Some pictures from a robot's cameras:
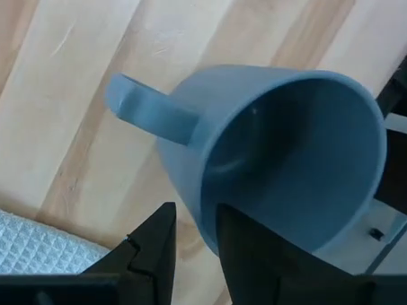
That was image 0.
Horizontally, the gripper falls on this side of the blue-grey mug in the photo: left
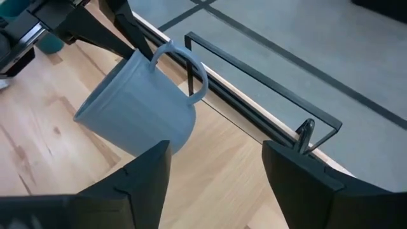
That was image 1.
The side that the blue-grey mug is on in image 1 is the left.
